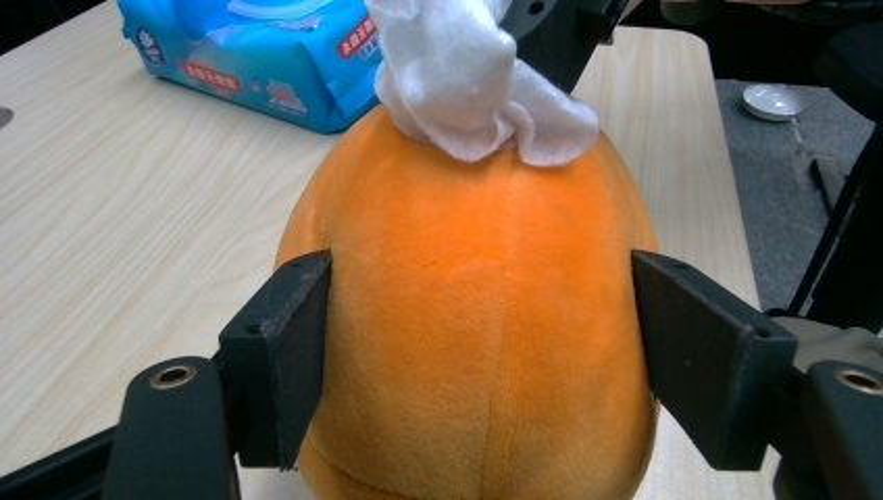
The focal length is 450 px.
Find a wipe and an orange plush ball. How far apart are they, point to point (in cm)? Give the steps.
Wipe: at (469, 101), depth ≈ 8.2 cm
Orange plush ball: at (486, 403), depth ≈ 6.9 cm
Offset across the image ≈ 5.0 cm
Depth offset = 8.2 − 6.9 = 1.3 cm
Straight-line distance = √(offset across the image² + depth offset²) = √(5.0² + 1.3²) = 5.2 cm
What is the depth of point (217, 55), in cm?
29.3
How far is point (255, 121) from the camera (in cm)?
31.6
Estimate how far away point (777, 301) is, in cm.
93.9
